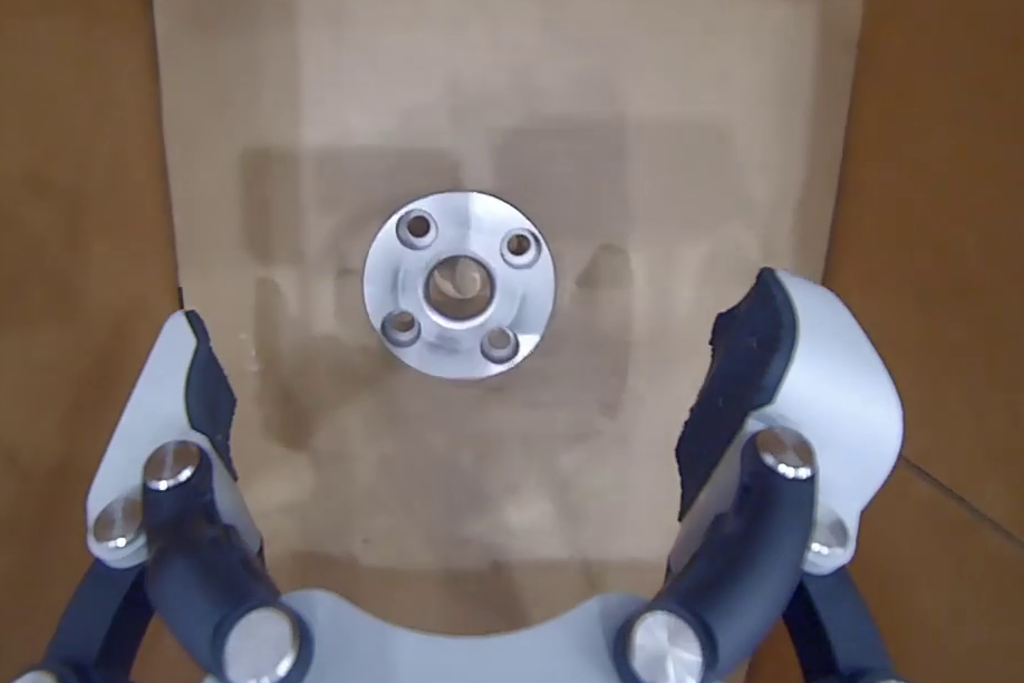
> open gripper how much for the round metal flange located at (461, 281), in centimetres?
5.3
